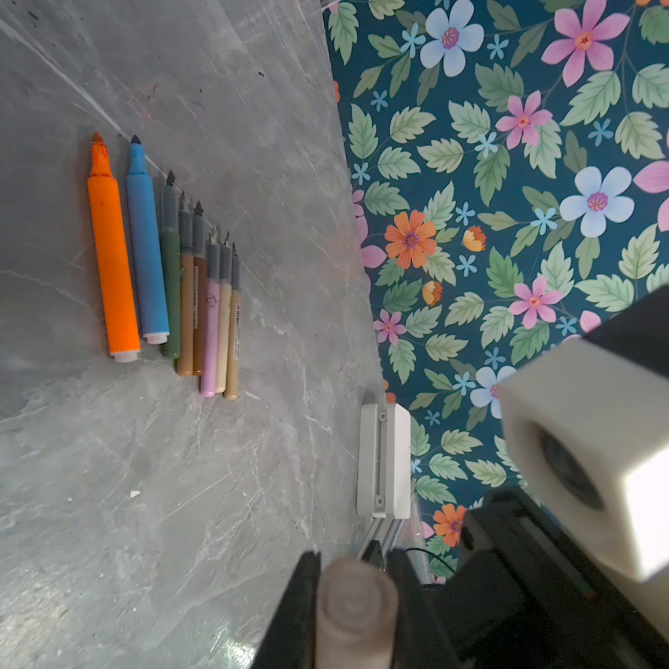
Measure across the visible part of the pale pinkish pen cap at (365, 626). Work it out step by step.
Real size ≈ 1.4 cm
Endpoints: (316, 625), (395, 628)
Apparent size = √((395 - 316)² + (628 - 625)²) = 79 px
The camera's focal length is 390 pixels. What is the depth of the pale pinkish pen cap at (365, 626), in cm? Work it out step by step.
Distance = focal length × real size / apparent size = 390 × 1.4 / 79 = 6.9 cm
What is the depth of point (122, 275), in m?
0.223
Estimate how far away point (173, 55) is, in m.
0.292
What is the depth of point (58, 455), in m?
0.196
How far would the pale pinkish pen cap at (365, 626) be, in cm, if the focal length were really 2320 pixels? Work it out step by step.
Distance = focal length × real size / apparent size = 2320 × 1.4 / 79 = 41.1 cm
